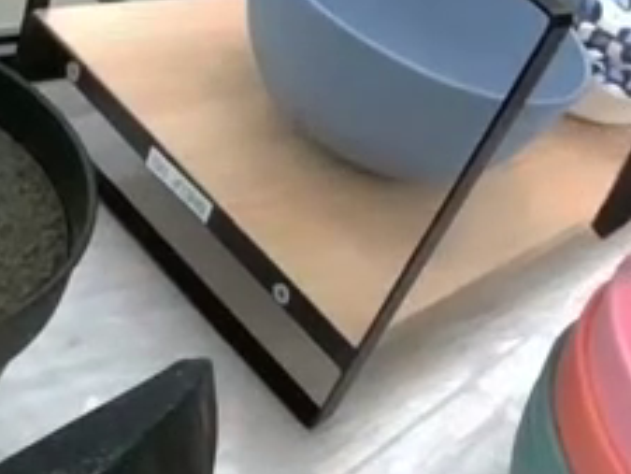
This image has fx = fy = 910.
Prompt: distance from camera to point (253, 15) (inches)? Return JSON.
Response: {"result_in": 13.4}

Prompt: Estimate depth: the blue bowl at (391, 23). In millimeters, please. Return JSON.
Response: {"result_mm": 314}

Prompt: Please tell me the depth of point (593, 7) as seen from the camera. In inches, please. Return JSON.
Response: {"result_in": 18.3}

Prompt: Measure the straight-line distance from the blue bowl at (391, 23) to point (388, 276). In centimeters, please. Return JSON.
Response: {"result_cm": 8.9}

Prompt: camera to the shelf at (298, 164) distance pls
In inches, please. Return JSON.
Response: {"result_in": 13.8}

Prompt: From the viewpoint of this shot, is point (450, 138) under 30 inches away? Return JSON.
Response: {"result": true}

